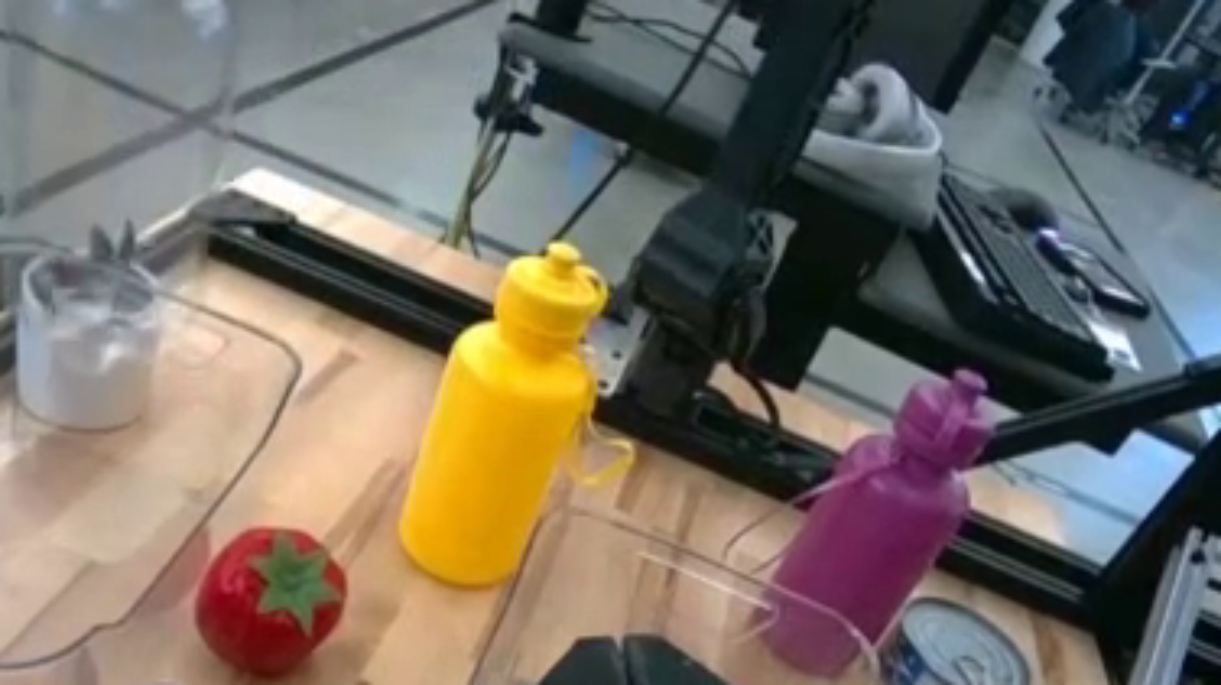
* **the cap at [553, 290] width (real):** 4.7 cm
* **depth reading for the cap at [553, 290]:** 50.1 cm
